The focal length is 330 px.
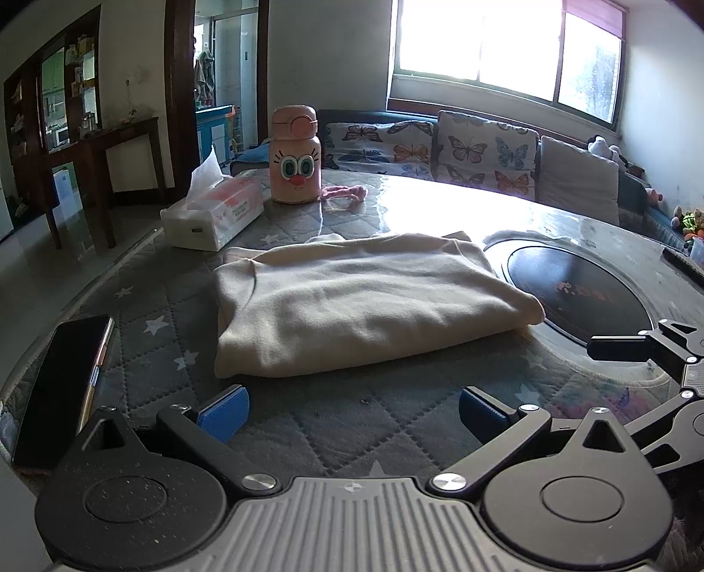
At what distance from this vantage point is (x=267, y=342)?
0.215 metres

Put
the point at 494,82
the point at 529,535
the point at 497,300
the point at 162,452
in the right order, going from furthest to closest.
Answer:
1. the point at 494,82
2. the point at 497,300
3. the point at 162,452
4. the point at 529,535

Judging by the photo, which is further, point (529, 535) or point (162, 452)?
point (162, 452)

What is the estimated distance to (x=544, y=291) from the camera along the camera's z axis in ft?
1.092

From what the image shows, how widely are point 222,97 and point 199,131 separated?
1147 mm

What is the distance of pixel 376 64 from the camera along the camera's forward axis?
1.585 meters

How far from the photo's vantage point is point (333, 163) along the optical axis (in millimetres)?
1620

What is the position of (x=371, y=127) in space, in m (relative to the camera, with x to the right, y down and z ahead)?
(0.088, -1.014, 1.627)

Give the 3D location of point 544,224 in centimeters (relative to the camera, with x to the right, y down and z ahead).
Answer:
(34.0, -15.2, 50.5)

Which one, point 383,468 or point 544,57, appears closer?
point 383,468

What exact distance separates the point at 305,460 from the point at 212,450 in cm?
11.8

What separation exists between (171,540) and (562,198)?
2087 mm

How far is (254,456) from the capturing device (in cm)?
17.4

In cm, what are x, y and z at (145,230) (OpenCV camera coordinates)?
(-150.6, -56.5, 195.4)

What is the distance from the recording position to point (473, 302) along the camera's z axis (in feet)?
0.862

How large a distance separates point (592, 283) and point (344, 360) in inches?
14.35

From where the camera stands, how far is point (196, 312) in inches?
10.78

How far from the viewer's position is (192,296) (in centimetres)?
29.1

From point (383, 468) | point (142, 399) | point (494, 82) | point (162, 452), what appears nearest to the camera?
point (162, 452)

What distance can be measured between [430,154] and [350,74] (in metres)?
0.732

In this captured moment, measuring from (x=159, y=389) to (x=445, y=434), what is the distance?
0.203 m

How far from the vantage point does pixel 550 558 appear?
0.034 meters

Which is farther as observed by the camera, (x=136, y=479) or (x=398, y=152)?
(x=398, y=152)
